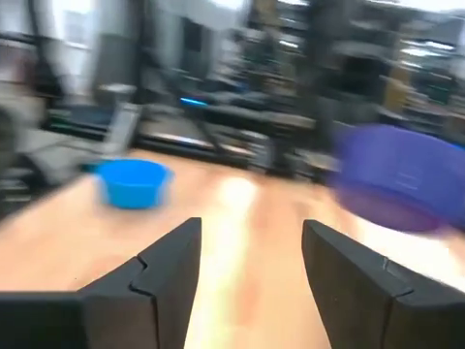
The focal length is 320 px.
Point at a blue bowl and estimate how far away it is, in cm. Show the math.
Position in the image: (141, 188)
Endpoints: (103, 184), (165, 184)
Size in pixels = 165 - 103 = 62 px
Actual size ≈ 9.4 cm
Distance = focal length × actual size / size in pixels = 320 × 9.4 / 62 = 48.5 cm
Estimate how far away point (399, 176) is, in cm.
21.9
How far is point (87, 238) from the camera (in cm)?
41.2
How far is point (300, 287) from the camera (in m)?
0.384
